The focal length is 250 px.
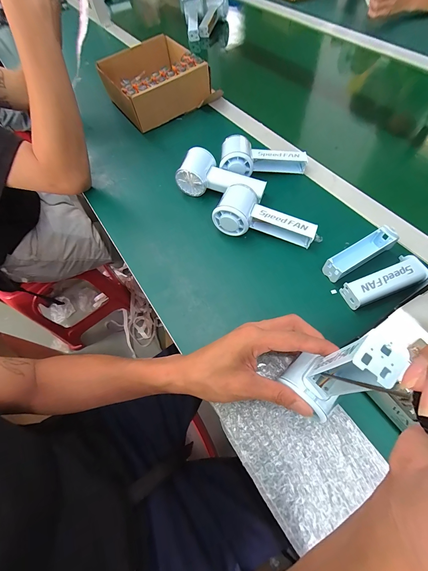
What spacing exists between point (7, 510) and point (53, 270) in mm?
594

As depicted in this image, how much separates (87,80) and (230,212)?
648 millimetres

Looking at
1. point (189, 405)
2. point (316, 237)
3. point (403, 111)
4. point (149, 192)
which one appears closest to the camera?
point (316, 237)

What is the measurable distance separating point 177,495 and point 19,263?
2.082ft

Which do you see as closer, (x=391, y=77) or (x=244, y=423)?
(x=244, y=423)

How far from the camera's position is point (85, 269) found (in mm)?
767

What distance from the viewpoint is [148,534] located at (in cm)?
36.1

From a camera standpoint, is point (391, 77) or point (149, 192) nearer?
point (149, 192)

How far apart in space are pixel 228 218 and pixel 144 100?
1.142 ft

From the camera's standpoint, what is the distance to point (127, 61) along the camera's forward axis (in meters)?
0.59

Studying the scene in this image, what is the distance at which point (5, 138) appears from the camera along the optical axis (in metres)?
0.37

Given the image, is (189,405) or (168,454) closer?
(168,454)

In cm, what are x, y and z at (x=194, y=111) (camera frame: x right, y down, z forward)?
(-4.4, -39.6, 56.9)

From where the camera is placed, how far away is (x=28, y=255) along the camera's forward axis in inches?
24.62

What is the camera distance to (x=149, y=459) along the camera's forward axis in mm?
410

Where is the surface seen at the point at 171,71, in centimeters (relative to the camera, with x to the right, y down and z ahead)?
(-8.9, -44.5, 51.7)

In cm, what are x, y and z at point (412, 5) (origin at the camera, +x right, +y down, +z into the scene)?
(52.3, -73.7, 65.7)

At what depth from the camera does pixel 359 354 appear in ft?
0.53

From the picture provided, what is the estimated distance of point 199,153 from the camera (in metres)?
0.42

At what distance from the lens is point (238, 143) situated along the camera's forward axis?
17.78 inches

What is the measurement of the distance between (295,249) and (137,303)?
892 mm

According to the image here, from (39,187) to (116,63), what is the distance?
398 millimetres

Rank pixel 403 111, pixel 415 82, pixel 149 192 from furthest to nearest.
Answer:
pixel 403 111
pixel 415 82
pixel 149 192
